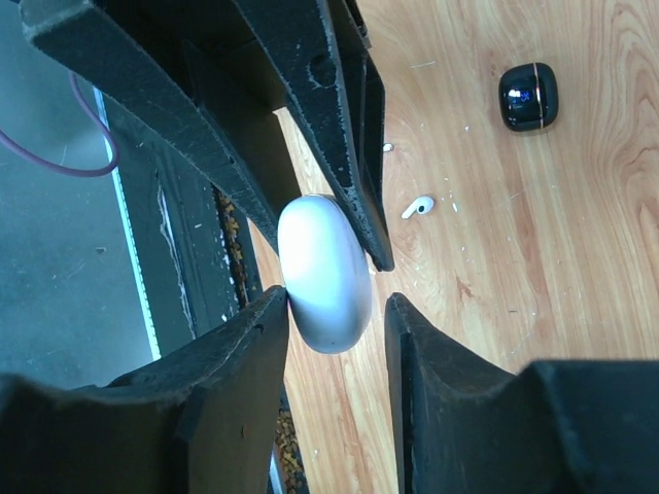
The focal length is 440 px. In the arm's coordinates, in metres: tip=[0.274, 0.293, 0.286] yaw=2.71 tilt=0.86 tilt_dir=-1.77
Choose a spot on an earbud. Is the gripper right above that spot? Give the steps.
Earbud: at (420, 206)
Going straight down, the gripper lands at: (336, 297)
Offset right in the image: about -0.006 m, after correcting for the viewing angle (in raw pixels, the point is right of the landing spot)
Offset up in the image: about 0.040 m
Image right, in the arm's axes = (cos(yaw), sin(yaw)) = (cos(2.71), sin(2.71)) = (-0.908, 0.418)
Image up, in the arm's axes = (-sin(yaw), cos(yaw)) = (-0.418, -0.908)
Move = offset right * image right + offset up * image up = -0.006 * (-0.908, 0.418) + 0.040 * (-0.418, -0.908) = (-0.011, -0.039) m
Target = tip + move = (0.274, 0.293) + (-0.011, -0.039) = (0.263, 0.254) m
Length of the move = sqrt((-0.011)^2 + (-0.039)^2) = 0.041 m
Lined up (within 0.02 m)? 0.041 >= 0.02, so no
